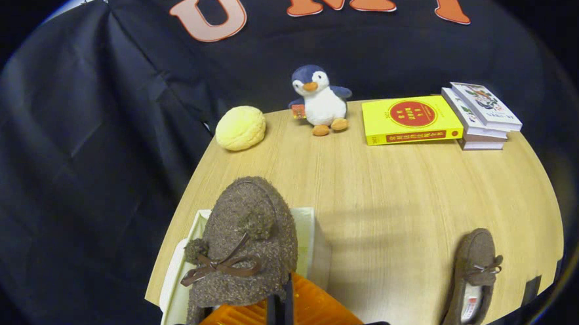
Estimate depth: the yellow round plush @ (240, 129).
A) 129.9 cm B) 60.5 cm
B
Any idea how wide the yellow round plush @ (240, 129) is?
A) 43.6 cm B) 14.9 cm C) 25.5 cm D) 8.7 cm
B
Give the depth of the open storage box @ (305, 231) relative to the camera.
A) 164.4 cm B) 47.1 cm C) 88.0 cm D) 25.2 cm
D
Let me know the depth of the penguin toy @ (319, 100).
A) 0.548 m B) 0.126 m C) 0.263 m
A
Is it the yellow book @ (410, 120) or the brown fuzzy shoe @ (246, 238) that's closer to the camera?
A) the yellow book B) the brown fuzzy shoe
B
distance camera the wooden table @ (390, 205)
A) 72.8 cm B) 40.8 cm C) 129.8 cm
B
